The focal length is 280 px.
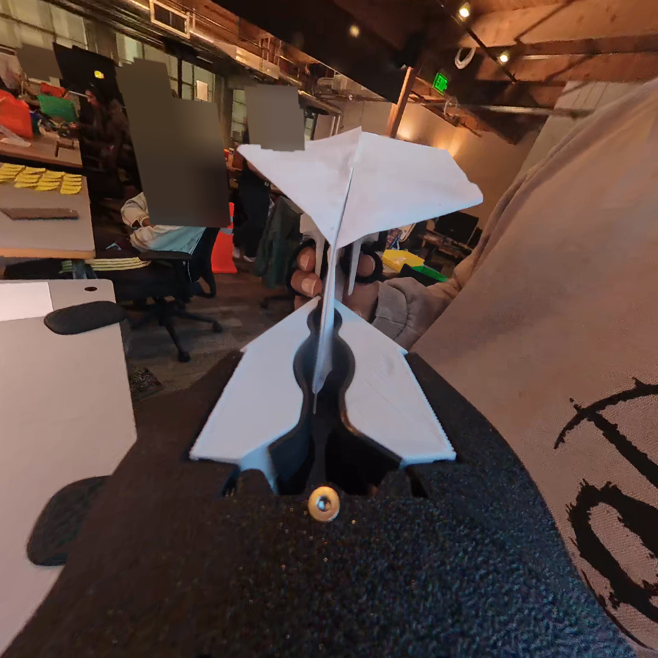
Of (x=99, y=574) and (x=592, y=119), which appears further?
(x=592, y=119)

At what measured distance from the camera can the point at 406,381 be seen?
0.085m

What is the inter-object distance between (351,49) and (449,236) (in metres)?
3.126

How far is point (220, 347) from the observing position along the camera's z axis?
193.5 centimetres

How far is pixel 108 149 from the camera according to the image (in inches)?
113.05

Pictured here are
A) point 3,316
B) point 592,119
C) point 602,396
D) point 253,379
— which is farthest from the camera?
point 3,316

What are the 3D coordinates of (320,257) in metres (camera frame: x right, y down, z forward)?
(-0.006, -0.053, 0.203)

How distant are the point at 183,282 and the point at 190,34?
20.258 feet

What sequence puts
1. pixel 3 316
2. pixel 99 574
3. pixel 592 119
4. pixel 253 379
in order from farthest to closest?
pixel 3 316 → pixel 592 119 → pixel 253 379 → pixel 99 574

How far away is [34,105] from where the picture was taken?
356.3 cm

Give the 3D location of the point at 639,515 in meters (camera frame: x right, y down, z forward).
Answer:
(0.155, 0.093, 0.138)

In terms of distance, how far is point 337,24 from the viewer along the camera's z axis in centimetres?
373.0

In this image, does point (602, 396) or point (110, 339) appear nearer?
point (602, 396)

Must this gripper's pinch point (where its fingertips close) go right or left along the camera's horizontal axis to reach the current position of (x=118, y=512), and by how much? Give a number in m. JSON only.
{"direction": "left", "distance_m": 0.041}

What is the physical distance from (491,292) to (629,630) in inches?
8.73

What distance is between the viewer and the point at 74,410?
2.013 feet

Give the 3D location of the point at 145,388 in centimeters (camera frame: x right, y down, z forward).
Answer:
(-98.4, 31.9, 148.3)

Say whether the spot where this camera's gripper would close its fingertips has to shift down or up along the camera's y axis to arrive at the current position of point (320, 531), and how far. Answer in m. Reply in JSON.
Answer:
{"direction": "down", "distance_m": 0.051}

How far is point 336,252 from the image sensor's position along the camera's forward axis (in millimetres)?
114

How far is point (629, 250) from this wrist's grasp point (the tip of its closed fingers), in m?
0.189

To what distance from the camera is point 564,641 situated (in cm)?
3.8

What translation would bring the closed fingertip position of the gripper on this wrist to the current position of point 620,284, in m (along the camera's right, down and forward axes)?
(0.178, -0.013, 0.016)

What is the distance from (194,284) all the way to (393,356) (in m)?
1.813

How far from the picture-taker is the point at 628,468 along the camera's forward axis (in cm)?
14.4

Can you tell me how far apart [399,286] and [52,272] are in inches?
58.46

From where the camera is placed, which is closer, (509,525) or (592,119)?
(509,525)

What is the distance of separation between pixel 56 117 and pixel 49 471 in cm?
522.0
